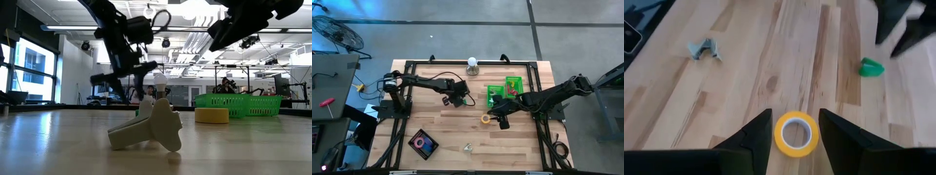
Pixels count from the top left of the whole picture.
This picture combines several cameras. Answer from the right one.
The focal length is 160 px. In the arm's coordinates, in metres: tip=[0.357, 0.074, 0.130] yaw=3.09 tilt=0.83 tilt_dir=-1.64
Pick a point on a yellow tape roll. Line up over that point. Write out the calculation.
Yellow tape roll: pixel (795, 133)
Going straight down, the gripper lands at: (788, 143)
Offset right in the picture ≈ 0.011 m
Offset up in the picture ≈ 0.015 m
Picture right, in the arm's axes = (cos(yaw), sin(yaw)) = (cos(3.09), sin(3.09)) = (-0.999, 0.052)
Picture up, in the arm's axes = (-sin(yaw), cos(yaw)) = (-0.052, -0.999)
Move = offset right × picture right + offset up × picture up = 0.011 × (-0.999, 0.052) + 0.015 × (-0.052, -0.999) = (-0.012, -0.014) m
Goal = tip + move = (0.357, 0.074) + (-0.012, -0.014) = (0.345, 0.060) m
Distance to move = √((-0.012)² + (-0.014)²) = 0.018 m
Lined up already (within 0.02 m)? 0.018 < 0.02, so yes
